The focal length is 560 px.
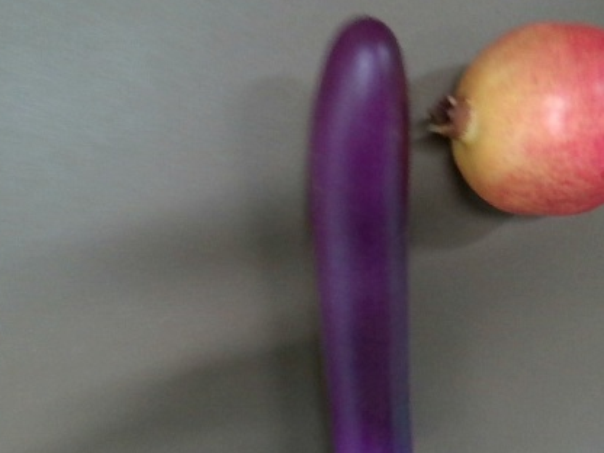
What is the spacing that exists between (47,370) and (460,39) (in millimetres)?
234

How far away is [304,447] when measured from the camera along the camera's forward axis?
0.880ft

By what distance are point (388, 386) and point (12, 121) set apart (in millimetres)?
187

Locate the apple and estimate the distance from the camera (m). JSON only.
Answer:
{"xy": [552, 116], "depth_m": 0.206}

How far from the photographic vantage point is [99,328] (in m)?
0.242

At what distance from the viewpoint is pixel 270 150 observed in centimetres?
24.7

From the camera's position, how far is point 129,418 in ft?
0.817

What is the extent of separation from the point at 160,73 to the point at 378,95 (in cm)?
9.1

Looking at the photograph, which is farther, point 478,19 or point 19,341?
point 478,19

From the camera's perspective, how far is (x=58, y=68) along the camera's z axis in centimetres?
22.7

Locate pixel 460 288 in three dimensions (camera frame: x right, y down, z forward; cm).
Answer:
(7.8, 3.1, 27.4)

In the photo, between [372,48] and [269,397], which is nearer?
[372,48]

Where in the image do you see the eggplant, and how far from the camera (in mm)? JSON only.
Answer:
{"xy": [362, 286], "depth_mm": 223}

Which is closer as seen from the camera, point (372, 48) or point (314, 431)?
point (372, 48)

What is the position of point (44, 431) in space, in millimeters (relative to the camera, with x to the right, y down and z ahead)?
(-113, 91, 242)

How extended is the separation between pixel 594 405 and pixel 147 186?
10.31 inches

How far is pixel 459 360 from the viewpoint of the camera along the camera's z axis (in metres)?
0.280

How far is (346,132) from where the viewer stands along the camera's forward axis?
0.688ft

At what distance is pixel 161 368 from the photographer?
9.81 inches
